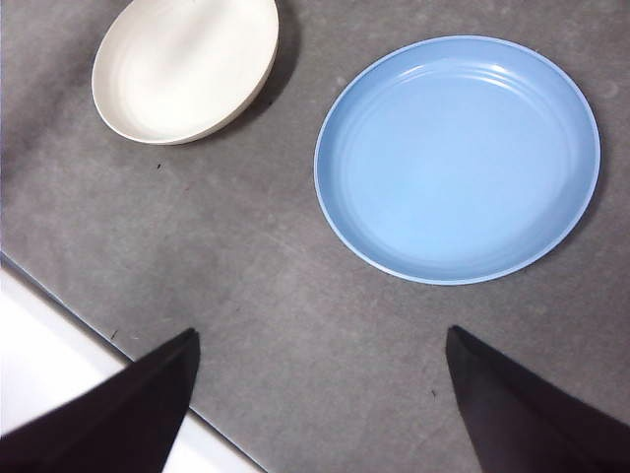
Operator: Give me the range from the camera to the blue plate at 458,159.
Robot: 34.4 cm.
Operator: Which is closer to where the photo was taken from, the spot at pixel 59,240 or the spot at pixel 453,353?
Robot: The spot at pixel 453,353.
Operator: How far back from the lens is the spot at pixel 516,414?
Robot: 8.6 cm.
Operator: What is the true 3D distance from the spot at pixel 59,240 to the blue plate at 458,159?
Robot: 37.2 cm.
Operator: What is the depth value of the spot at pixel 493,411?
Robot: 9.5 cm.
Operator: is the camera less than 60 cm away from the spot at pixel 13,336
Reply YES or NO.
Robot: YES.
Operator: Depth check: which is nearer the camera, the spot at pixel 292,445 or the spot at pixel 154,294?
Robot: The spot at pixel 292,445.
